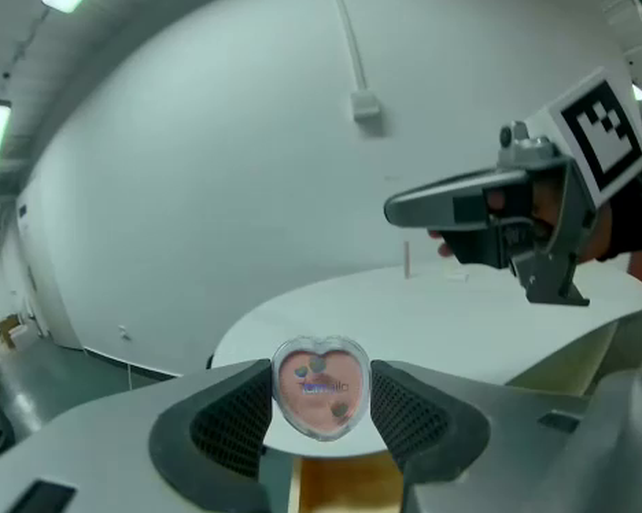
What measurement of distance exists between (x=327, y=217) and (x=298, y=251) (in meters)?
0.172

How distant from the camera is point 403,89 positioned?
59.3 cm

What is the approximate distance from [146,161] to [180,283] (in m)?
0.649

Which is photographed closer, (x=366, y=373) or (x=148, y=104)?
(x=366, y=373)

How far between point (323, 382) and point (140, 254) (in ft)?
4.281

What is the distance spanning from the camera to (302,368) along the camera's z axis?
0.314 ft

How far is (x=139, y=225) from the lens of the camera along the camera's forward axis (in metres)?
0.889

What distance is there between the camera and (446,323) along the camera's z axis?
35.8 cm

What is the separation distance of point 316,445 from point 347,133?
806 mm

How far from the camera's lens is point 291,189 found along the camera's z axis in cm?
74.0

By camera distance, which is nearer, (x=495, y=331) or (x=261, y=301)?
(x=495, y=331)

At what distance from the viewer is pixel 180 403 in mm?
43

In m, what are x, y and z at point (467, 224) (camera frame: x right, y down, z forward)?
(0.102, -0.023, 0.127)

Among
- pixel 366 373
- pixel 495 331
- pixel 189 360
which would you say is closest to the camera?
pixel 366 373

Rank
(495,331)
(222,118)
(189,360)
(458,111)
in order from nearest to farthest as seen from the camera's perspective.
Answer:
(495,331) < (458,111) < (222,118) < (189,360)

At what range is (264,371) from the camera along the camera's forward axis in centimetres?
8.4

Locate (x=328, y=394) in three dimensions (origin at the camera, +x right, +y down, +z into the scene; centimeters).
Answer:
(0.4, 6.9, 9.1)

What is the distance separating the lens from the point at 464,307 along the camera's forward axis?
391mm

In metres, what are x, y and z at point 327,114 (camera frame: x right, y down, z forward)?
(0.023, -0.506, 0.656)

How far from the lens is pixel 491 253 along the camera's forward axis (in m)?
0.161

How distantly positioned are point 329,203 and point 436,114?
0.510m

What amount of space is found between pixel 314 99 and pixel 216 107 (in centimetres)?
41.9

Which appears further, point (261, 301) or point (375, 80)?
point (261, 301)
